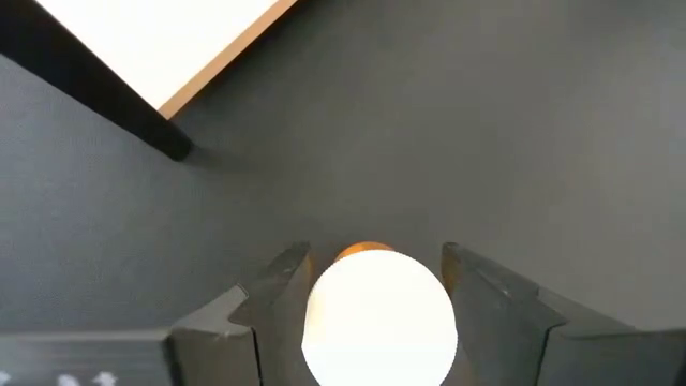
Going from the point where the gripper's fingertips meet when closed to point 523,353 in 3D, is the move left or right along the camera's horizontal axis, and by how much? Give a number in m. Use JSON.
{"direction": "right", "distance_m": 0.023}

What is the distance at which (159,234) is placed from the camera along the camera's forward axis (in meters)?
0.159

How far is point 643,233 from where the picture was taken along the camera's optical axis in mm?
207

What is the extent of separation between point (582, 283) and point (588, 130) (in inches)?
3.58

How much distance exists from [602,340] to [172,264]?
161mm

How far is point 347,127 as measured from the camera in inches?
7.07

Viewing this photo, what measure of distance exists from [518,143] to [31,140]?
9.53 inches

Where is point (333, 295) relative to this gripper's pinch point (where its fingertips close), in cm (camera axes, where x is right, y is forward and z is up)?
(-1.4, -0.4, -1.1)

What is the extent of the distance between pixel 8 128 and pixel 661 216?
13.79 inches

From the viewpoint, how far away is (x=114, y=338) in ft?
0.114

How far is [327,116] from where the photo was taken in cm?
17.8

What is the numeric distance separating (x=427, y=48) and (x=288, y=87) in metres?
0.080

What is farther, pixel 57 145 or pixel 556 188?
pixel 556 188

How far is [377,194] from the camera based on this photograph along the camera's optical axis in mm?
179

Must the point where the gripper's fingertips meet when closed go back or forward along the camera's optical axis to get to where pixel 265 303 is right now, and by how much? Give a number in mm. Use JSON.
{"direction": "back", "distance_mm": 43}

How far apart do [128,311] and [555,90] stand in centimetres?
25.5

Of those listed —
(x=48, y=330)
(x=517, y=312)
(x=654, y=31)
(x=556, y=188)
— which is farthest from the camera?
(x=654, y=31)

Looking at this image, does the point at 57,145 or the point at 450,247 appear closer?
the point at 450,247

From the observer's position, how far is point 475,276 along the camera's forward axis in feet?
0.268

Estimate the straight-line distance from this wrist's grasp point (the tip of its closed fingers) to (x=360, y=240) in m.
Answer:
0.066

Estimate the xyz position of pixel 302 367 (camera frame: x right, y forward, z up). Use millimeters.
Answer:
(-20, 164, -81)

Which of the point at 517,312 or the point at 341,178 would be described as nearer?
the point at 517,312

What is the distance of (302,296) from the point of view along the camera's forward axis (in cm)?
8.9

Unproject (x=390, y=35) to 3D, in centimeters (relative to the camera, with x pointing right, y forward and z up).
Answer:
(2.4, 18.9, 8.7)

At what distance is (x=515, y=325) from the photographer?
0.067 m

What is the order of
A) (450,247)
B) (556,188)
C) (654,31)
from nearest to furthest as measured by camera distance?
(450,247)
(556,188)
(654,31)

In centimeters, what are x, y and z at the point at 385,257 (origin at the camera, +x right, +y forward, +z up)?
(1.2, 10.7, -1.9)
